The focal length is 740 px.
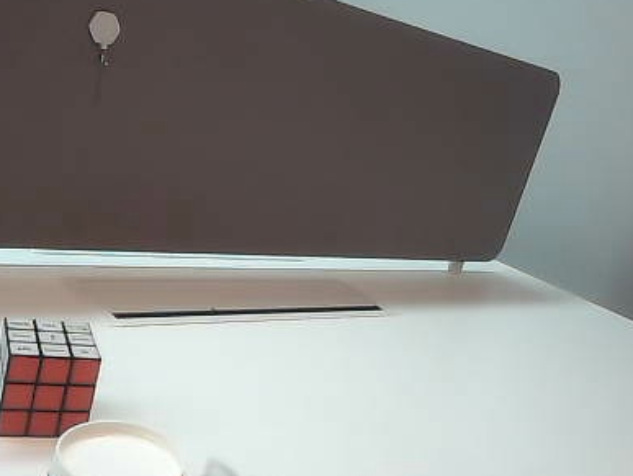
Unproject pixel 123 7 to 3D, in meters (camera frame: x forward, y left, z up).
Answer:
(0.707, 0.186, 0.223)

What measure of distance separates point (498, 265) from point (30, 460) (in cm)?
104.8

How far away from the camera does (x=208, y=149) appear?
2.723 ft

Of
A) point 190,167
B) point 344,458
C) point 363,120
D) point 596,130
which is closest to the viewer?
point 344,458

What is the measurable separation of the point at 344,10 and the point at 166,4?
0.770 feet

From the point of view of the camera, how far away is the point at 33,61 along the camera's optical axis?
0.672 metres

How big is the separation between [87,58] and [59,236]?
0.185 m

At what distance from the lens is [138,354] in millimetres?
624

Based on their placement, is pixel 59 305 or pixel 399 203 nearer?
pixel 59 305

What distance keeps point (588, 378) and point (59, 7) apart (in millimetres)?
696

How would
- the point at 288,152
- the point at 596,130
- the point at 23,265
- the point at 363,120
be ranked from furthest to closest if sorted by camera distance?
1. the point at 596,130
2. the point at 363,120
3. the point at 288,152
4. the point at 23,265

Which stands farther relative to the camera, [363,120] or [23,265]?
[363,120]

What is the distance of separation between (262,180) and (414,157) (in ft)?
0.853

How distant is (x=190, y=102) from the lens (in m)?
0.792

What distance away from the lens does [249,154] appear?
868mm

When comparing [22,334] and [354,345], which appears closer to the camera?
[22,334]

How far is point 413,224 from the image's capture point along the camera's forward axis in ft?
3.638

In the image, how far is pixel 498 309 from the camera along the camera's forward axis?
106.3 cm

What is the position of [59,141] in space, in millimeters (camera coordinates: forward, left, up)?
(715, 252, 95)

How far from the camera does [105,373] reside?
576mm

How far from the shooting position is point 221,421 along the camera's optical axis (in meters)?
0.555

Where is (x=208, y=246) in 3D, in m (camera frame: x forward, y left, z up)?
(0.882, 0.129, -0.010)

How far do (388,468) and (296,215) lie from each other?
17.71 inches
